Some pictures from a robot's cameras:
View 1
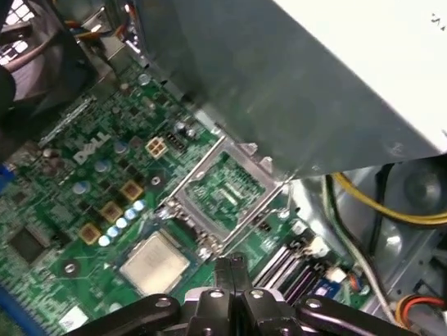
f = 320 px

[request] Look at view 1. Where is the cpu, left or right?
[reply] left
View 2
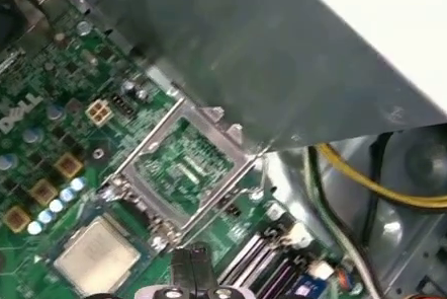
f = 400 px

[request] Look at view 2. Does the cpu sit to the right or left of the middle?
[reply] left
